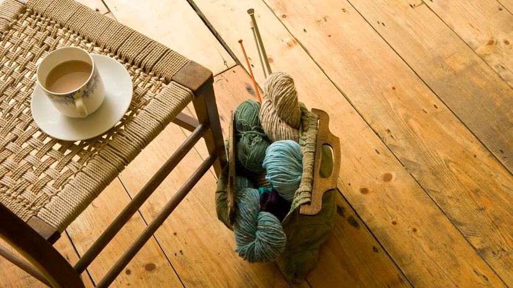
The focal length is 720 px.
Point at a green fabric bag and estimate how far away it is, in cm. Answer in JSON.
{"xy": [293, 220], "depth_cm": 126.7}
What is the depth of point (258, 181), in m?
1.34
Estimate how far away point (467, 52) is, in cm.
162.6
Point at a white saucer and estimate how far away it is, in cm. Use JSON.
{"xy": [97, 118], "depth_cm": 109.0}
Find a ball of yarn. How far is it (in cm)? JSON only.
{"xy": [256, 229], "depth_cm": 126.5}
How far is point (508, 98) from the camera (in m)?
1.57
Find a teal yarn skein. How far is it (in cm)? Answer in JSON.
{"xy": [250, 137], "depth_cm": 130.8}
